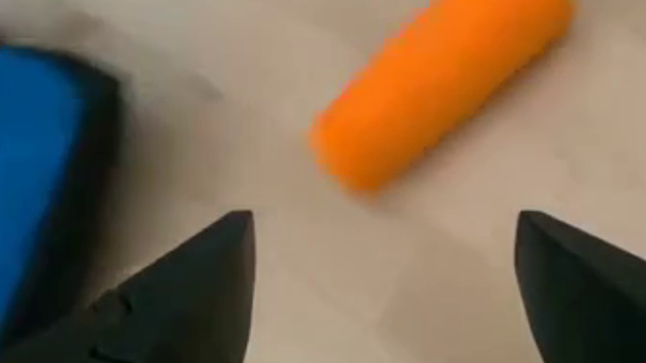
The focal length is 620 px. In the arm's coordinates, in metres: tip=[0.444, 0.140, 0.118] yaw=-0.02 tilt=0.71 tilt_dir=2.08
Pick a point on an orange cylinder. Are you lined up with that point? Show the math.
Orange cylinder: pixel (500, 14)
Going straight down, the gripper lands at: (504, 261)
Offset right in the picture ≈ 0.007 m
Offset up in the picture ≈ 0.080 m
Picture right, in the arm's axes = (cos(yaw), sin(yaw)) = (cos(-0.02), sin(-0.02)) = (1.000, -0.020)
Picture up, in the arm's axes = (-sin(yaw), cos(yaw)) = (0.020, 1.000)
Move = offset right × picture right + offset up × picture up = 0.007 × (1.000, -0.020) + 0.080 × (0.020, 1.000) = (0.009, 0.080) m
Target = tip + move = (0.444, 0.140) + (0.009, 0.080) = (0.453, 0.220) m
Distance to move = √(0.009² + 0.080²) = 0.081 m
Lined up (within 0.02 m)? 0.081 ≥ 0.02, so no
